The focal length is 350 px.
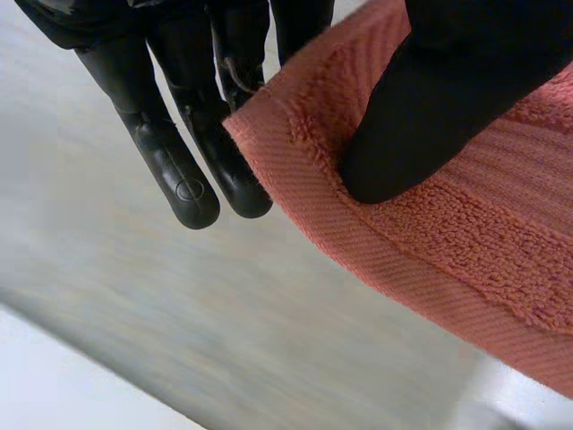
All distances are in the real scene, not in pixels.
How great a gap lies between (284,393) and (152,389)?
8.24 inches

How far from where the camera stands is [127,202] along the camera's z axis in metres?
0.567

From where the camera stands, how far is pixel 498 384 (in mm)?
498

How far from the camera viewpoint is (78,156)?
579 mm

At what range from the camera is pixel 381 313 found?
519 millimetres

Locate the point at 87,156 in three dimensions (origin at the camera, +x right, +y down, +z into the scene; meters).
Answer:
(-0.331, -0.102, 0.577)

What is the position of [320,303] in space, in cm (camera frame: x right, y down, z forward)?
(5.0, 12.8, 52.9)

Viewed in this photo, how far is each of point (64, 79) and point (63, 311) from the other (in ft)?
1.272

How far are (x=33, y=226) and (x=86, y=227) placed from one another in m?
0.096

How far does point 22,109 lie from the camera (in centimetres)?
59.2

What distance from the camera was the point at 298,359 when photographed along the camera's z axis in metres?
0.530

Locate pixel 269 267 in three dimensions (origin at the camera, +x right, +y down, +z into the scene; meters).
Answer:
(-0.027, 0.076, 0.539)

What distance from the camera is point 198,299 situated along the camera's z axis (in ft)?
1.804

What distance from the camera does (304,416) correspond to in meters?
0.527

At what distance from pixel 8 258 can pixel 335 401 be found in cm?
58.5

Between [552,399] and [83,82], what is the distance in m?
0.808

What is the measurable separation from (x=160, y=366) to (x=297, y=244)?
11.53 inches

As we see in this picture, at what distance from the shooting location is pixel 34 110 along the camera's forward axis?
59.0 cm
